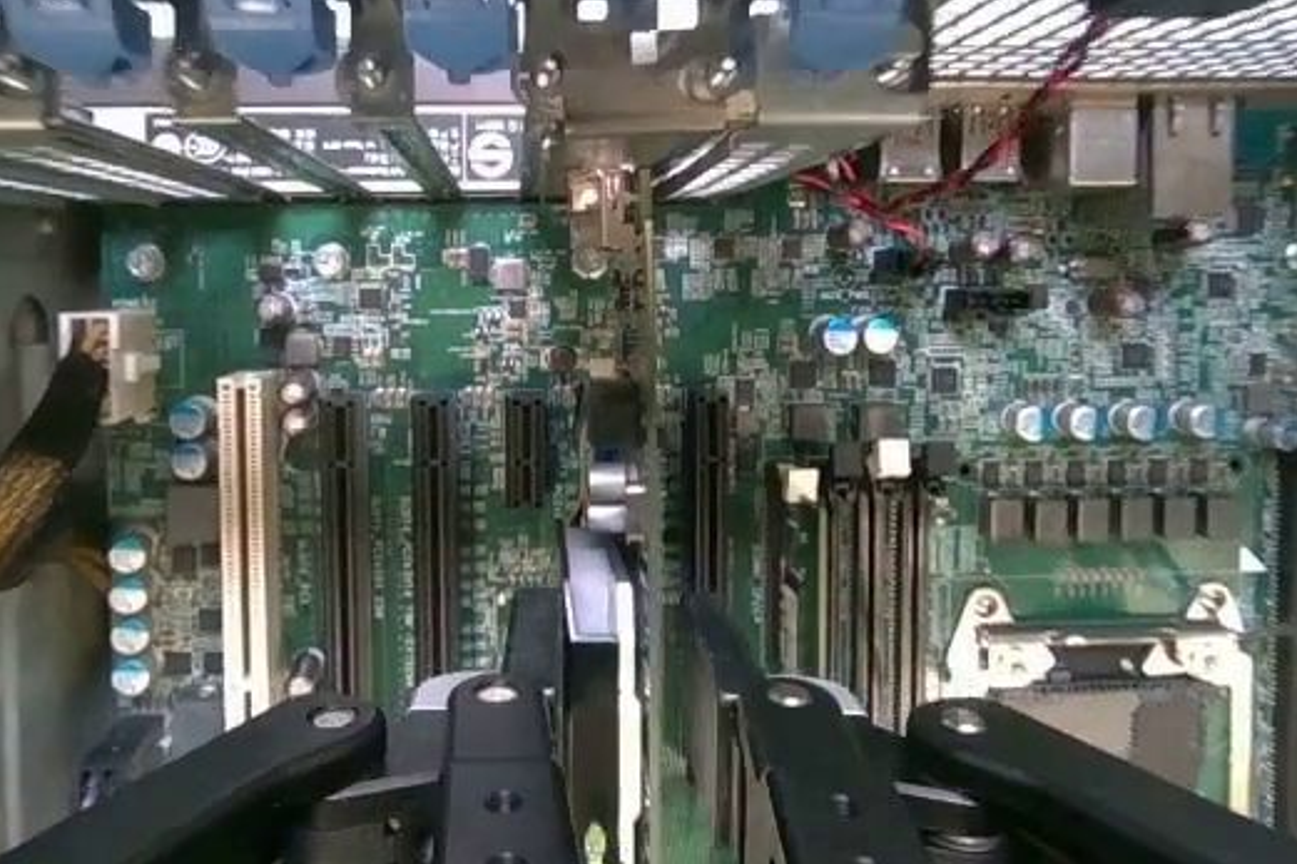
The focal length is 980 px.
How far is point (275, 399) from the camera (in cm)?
21.8
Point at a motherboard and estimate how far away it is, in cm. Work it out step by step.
Location: (974, 451)
Opposite edges: (110, 464), (1278, 464)
Size in the image = 1278 - 110 = 1168 px
Actual size: about 27.4 cm
Depth = focal length * actual size / size in the image = 980 * 27.4 / 1168 = 23.0 cm
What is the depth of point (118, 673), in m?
0.217
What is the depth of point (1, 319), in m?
0.193
